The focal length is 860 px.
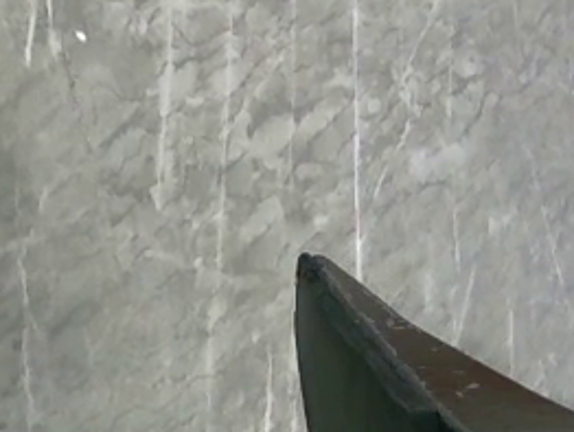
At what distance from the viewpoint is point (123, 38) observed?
0.881ft

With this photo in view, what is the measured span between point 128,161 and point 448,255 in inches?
7.43

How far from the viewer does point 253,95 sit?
0.313 meters

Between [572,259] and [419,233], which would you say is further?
[572,259]

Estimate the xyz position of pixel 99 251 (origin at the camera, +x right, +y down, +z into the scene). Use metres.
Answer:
(-0.057, 0.011, 0.257)

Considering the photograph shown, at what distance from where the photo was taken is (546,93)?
49.8 cm

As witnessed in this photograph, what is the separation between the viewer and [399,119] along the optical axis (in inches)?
15.17

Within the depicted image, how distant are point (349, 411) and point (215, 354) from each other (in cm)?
18.4

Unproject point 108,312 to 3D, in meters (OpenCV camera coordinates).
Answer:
(-0.054, 0.029, 0.258)

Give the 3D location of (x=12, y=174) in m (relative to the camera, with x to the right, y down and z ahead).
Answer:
(-0.078, -0.012, 0.234)

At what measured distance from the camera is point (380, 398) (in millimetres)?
94

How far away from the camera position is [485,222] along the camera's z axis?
43.5 centimetres

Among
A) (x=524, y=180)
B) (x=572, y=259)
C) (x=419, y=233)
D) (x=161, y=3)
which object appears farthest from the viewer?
(x=572, y=259)

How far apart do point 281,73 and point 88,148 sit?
0.319 ft

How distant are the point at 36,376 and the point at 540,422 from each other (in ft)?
0.596

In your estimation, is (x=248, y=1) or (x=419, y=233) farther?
(x=419, y=233)

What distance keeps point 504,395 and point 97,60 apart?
0.199m

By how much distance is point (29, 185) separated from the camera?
0.239m

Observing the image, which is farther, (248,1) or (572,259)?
(572,259)

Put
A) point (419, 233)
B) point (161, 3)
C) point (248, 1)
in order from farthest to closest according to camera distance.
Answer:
point (419, 233) → point (248, 1) → point (161, 3)

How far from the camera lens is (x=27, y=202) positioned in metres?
0.238

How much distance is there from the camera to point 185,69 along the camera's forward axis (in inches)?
11.34

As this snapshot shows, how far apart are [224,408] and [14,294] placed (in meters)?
0.091
